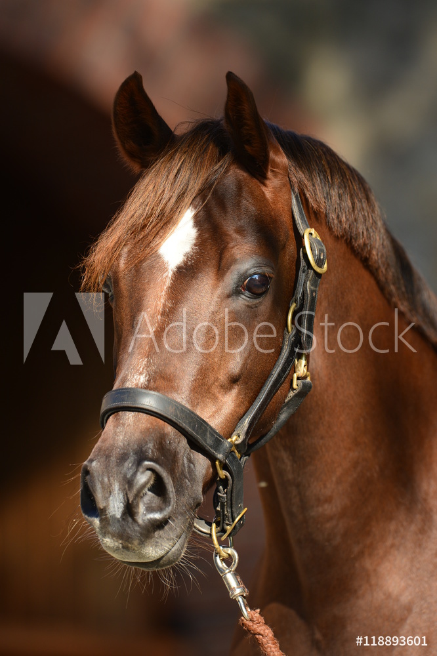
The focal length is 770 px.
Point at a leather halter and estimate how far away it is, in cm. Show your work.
Pixel: (245, 427)
Endpoints: (195, 529), (323, 246)
Size in the image = sqrt((323 - 195)**2 + (529 - 246)**2) = 311 px
Real size ~ 39.0 cm
Depth = focal length * real size / size in the image = 770 * 39.0 / 311 = 96.6 cm
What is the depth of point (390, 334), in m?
1.154
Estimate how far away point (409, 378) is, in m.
1.154
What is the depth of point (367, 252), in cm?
113.6
